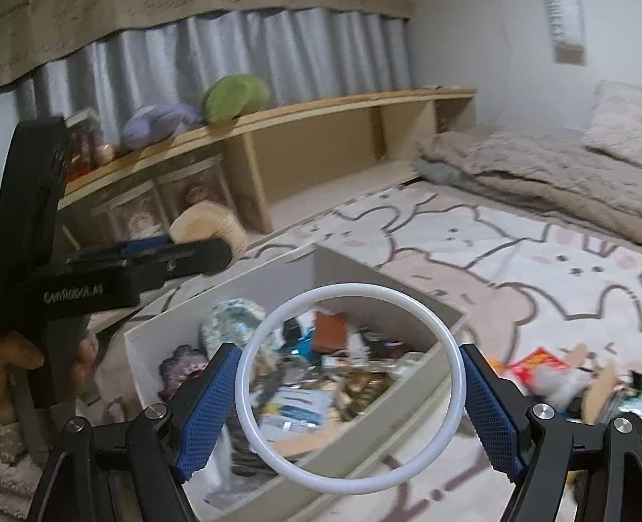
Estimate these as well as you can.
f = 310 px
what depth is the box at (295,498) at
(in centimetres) About 18.9 centimetres from the camera.
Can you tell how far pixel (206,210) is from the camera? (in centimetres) 20.1 centimetres.
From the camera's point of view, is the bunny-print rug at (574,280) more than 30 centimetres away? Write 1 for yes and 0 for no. 1
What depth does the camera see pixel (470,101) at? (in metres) The depth is 1.111 metres.
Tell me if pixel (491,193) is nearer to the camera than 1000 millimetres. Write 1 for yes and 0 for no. 1
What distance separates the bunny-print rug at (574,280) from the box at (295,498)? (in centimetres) It's about 56.8 centimetres.
